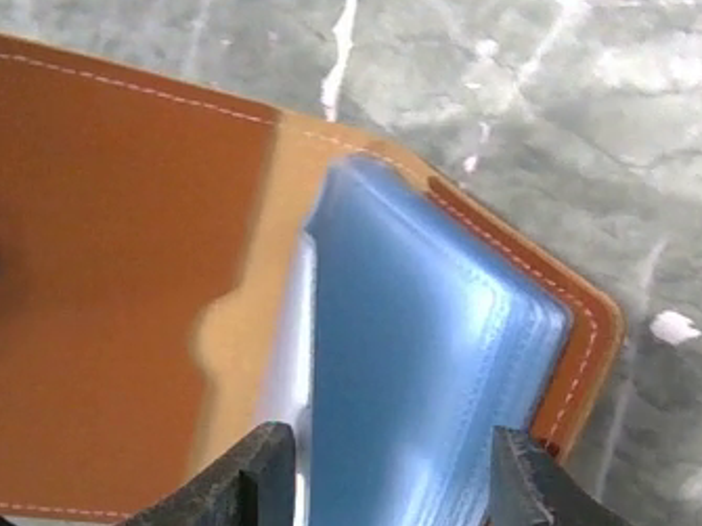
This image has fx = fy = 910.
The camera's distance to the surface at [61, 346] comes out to 197mm.
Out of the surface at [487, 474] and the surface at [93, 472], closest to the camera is the surface at [487, 474].
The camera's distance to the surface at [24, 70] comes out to 177mm.
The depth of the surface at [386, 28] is 192mm.
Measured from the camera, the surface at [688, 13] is 158mm away.
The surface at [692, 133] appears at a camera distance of 160mm.
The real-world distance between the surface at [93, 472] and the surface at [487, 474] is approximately 100mm.
